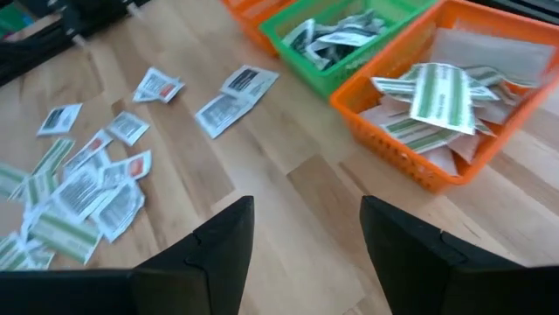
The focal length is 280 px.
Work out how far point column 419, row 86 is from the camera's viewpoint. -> 8.6 in
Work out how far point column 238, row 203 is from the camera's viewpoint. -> 3.9 in
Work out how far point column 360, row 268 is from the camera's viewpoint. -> 8.2 in
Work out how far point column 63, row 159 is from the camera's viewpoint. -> 13.7 in
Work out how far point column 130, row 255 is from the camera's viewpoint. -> 10.2 in
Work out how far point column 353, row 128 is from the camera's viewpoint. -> 9.3 in
